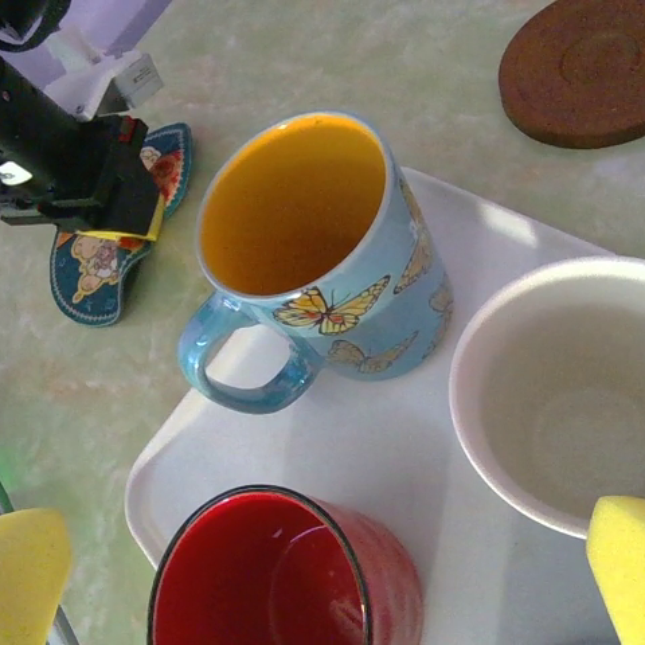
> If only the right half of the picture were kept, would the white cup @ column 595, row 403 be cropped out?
No
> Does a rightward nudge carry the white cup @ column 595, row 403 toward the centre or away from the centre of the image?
Away from the centre
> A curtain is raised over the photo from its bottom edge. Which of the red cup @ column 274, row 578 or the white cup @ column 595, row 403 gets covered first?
The red cup
